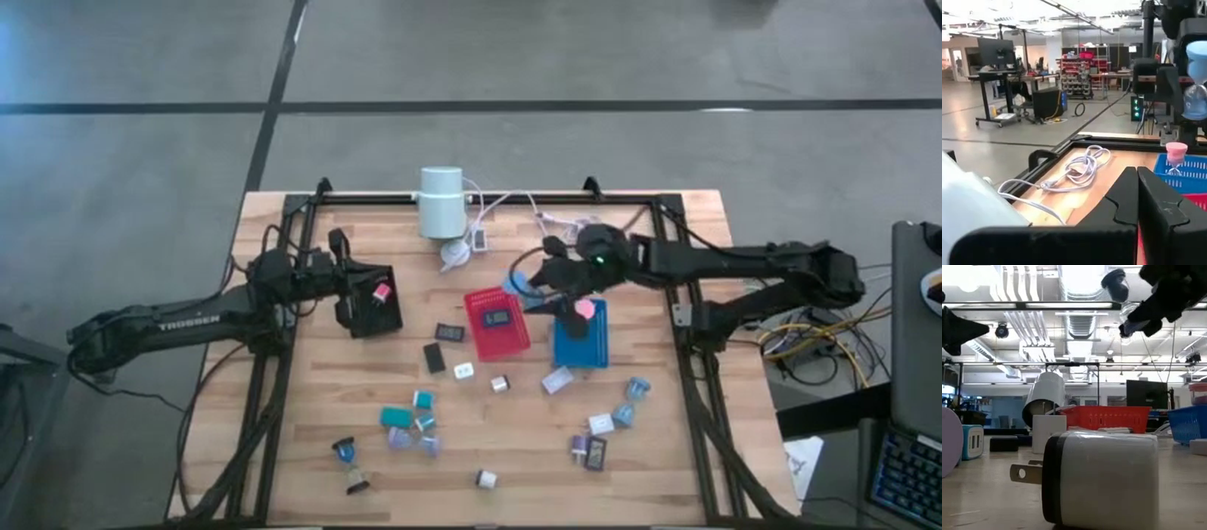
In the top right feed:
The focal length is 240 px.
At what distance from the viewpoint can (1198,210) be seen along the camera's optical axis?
0.062 metres

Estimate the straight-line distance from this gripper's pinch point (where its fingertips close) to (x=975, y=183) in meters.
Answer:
0.234

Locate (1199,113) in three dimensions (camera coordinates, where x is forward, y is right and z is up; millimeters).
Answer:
(306, 173, 26)

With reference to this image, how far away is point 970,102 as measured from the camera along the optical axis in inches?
222.07

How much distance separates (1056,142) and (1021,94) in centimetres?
175.1

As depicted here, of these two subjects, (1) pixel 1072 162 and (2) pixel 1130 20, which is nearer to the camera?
(1) pixel 1072 162

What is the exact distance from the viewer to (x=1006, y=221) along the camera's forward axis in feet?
0.919

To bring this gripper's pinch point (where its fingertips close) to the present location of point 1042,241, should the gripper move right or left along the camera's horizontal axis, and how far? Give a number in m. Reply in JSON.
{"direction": "left", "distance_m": 0.034}

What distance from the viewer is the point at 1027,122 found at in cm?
453.9

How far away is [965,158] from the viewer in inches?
122.34

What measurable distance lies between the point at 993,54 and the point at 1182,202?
14.241 feet

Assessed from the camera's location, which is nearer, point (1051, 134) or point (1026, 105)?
point (1051, 134)

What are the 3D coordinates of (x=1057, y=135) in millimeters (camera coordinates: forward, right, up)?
(3701, -231, -39)

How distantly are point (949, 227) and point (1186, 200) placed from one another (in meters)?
0.248

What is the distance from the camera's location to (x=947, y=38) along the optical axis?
5297 mm

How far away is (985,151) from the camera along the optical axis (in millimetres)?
3300

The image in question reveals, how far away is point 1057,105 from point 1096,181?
3955mm

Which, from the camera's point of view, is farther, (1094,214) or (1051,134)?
(1051,134)

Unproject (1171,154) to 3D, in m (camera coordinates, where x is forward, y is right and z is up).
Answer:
(0.461, 0.197, -0.044)

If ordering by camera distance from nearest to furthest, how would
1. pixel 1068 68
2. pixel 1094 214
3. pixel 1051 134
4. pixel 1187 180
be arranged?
pixel 1094 214, pixel 1187 180, pixel 1051 134, pixel 1068 68

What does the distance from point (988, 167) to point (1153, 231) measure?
291.7cm

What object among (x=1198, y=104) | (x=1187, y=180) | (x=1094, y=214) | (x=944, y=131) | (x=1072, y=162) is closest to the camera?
(x=1094, y=214)

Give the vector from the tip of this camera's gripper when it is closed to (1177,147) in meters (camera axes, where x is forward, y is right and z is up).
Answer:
(0.347, 0.177, -0.010)

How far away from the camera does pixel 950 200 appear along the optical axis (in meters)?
0.260

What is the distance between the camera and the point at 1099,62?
5059 mm

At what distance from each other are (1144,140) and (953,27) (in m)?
5.627

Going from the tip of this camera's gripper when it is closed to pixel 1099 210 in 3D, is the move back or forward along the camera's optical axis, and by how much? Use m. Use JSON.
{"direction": "back", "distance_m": 0.040}
